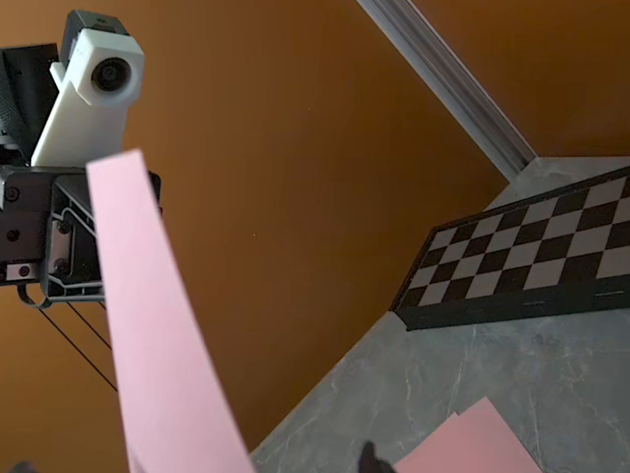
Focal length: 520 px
Query: What is the depth value of pixel (443, 448), in cm?
Result: Around 57.9 cm.
Query: Need depth of pixel (510, 16) from the camera. Use cm.
Result: 70.5 cm from the camera.
Query: depth of pixel (24, 318)
Use cm.
Result: About 74.5 cm.
Query: I'm trying to figure out if pixel (470, 393) or pixel (8, 441) is closer to the camera. Which?
Result: I'd say pixel (470, 393).
Query: Find which of pixel (381, 143) and pixel (36, 30) lies farther from the camera.
Result: It's pixel (381, 143).
